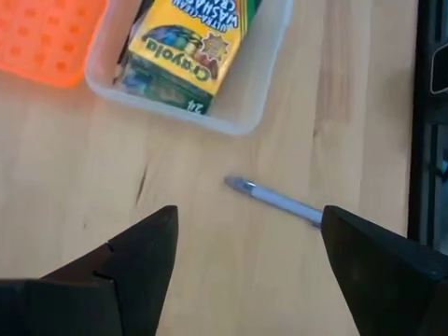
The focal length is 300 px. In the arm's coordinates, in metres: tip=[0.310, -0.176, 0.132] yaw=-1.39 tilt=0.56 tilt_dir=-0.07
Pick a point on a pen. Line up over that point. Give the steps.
Pen: at (279, 200)
Where the gripper would land: (208, 228)
Offset right in the image ~ 0.057 m
Offset up in the image ~ 0.021 m
Image right, in the arm's axes = (cos(yaw), sin(yaw)) = (cos(-1.39), sin(-1.39)) = (0.180, -0.984)
Image up, in the arm's axes = (-sin(yaw), cos(yaw)) = (0.984, 0.180)
Move = offset right * image right + offset up * image up = 0.057 * (0.180, -0.984) + 0.021 * (0.984, 0.180) = (0.031, -0.052) m
Target = tip + move = (0.310, -0.176) + (0.031, -0.052) = (0.341, -0.228) m
Length of the move = sqrt(0.031**2 + (-0.052)**2) = 0.061 m
Already lined up (within 0.02 m)? 0.061 >= 0.02, so no
